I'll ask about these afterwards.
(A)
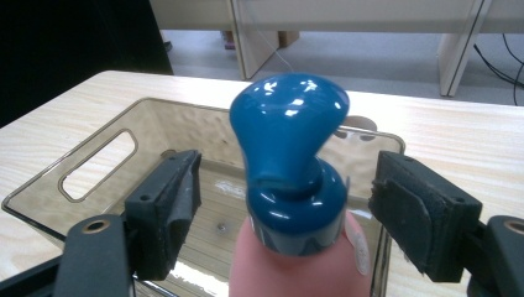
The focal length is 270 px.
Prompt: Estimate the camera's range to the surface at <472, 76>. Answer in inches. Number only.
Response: 59.0

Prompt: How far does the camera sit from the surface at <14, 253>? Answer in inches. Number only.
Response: 10.1

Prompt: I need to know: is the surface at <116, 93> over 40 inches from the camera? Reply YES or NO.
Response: NO

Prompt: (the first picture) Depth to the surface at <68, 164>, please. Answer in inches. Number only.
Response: 9.2

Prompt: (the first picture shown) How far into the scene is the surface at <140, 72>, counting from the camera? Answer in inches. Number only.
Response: 57.4

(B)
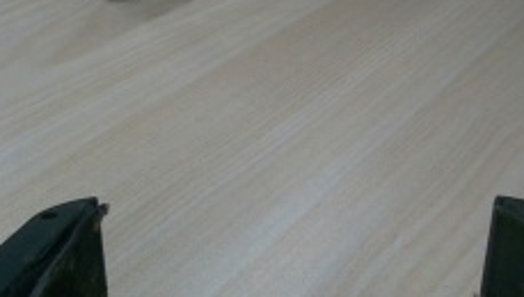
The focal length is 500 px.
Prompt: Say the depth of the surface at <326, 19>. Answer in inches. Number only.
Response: 10.4

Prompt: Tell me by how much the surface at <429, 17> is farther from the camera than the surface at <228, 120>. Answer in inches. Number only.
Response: 2.7

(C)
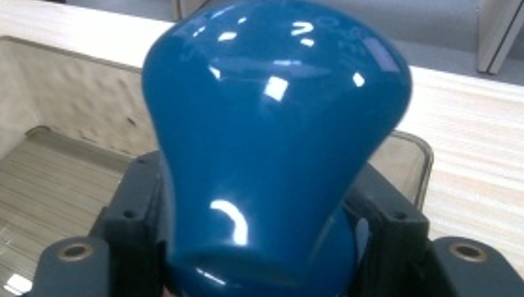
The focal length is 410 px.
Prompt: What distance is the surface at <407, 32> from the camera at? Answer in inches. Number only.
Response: 67.9

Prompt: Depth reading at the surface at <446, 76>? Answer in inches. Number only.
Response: 14.0

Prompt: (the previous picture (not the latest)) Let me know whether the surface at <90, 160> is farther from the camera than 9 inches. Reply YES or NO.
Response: NO

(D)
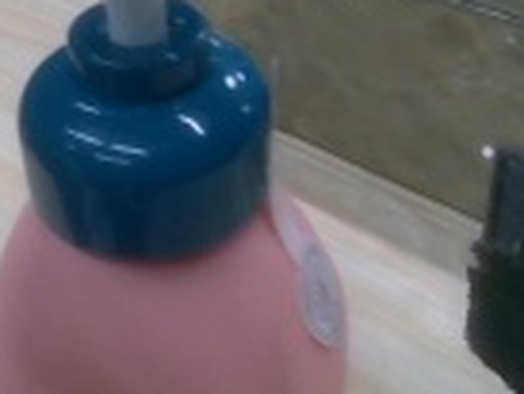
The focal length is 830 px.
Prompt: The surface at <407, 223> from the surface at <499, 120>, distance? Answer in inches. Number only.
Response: 1.9

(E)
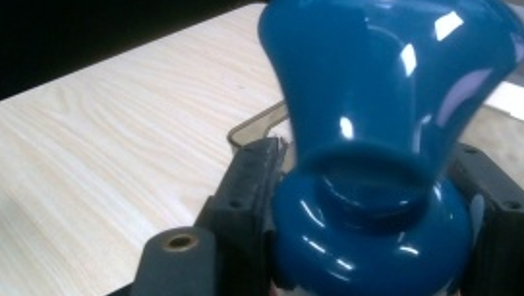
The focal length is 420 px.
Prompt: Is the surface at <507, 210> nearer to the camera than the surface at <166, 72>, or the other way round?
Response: surface at <507, 210>

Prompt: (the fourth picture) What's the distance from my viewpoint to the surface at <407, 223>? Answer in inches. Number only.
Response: 11.3

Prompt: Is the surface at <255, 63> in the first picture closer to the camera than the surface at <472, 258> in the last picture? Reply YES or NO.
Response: NO

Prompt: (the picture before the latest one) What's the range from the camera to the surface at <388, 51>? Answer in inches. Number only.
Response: 10.4

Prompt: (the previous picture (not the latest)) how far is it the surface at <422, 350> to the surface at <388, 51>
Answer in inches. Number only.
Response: 3.5

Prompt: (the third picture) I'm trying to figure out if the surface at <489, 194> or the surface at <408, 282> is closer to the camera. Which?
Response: surface at <408, 282>

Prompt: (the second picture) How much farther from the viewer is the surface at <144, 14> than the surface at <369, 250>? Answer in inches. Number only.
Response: 3.5

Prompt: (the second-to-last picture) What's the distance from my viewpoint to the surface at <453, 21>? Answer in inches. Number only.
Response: 9.6

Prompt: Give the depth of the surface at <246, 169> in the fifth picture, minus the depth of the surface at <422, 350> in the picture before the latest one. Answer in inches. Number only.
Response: -6.3

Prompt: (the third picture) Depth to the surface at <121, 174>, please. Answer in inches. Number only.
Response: 10.4

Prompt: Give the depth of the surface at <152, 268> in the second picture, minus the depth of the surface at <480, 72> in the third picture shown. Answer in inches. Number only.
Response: -54.0

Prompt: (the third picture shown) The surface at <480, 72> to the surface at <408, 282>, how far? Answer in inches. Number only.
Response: 64.8

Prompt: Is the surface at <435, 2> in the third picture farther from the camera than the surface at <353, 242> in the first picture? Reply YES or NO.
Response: YES

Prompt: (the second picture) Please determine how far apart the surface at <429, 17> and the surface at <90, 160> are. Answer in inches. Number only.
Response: 7.6

